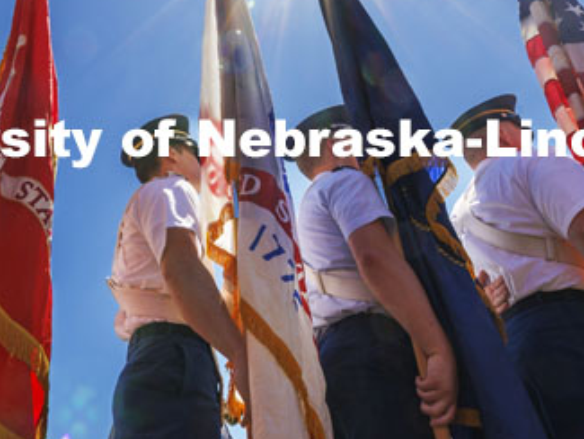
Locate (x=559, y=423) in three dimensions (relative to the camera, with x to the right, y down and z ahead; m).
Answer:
(0.84, 0.64, 2.51)

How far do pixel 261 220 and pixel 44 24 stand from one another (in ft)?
4.80

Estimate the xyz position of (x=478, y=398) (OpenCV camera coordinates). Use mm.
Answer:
(573, 550, 2416)

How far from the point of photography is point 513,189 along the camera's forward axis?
2853 mm

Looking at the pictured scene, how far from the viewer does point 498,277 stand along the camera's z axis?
2.85 meters

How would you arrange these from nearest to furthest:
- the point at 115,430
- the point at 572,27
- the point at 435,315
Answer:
the point at 115,430
the point at 435,315
the point at 572,27

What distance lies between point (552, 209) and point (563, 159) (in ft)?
0.67

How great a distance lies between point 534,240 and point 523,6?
1.88 m

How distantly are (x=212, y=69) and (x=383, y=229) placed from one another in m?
1.57

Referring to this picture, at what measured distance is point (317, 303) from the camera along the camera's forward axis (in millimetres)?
2864

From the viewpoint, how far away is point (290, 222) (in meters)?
3.04

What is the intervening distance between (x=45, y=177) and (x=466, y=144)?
5.92 ft

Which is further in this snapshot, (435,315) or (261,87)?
(261,87)

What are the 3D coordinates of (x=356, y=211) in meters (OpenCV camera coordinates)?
(0.22, -0.04, 2.60)

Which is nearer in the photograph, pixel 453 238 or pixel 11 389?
pixel 11 389

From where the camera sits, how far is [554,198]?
2.67 m

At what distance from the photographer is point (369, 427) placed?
8.16ft

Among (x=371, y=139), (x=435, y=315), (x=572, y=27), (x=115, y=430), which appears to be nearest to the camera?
(x=115, y=430)

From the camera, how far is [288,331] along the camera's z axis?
262 cm

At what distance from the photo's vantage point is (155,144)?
2.88 meters

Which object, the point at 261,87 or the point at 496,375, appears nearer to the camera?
the point at 496,375

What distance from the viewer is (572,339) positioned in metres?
2.56

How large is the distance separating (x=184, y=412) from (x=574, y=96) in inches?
98.8
